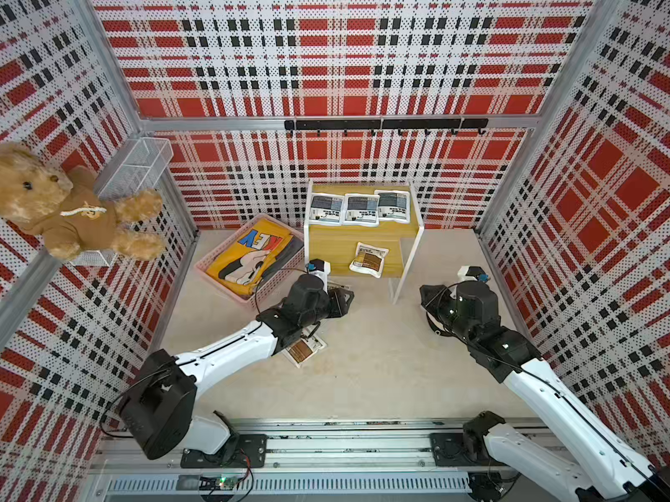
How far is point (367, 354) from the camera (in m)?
0.92
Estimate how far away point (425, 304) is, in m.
0.66
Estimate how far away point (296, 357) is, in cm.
88.2
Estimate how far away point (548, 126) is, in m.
0.91
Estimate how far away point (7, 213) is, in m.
0.50
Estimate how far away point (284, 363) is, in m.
0.89
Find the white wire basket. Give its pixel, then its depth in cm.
(142, 162), 90.0 cm
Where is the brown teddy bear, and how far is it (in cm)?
(11, 180), 49.1 cm
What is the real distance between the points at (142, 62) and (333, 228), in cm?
66.7
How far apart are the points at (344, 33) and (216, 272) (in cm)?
77.7
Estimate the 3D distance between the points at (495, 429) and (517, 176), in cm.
80.9
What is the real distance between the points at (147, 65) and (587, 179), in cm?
118.2
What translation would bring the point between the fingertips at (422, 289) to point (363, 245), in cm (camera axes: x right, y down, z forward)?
-12.6, -12.0, 19.3
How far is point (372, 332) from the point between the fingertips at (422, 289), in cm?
26.7
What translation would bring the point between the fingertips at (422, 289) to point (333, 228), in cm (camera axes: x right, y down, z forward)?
-22.4, -15.6, 1.9
